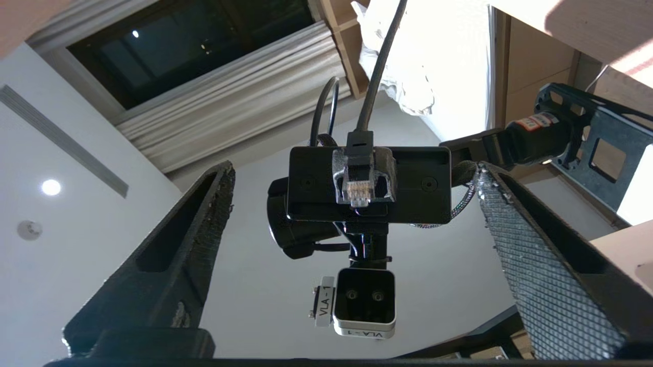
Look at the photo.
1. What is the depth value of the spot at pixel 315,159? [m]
0.23 metres
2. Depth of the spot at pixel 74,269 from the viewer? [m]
1.72 metres
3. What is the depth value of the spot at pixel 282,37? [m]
2.37 metres
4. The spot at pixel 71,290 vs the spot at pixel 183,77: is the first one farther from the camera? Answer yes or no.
no
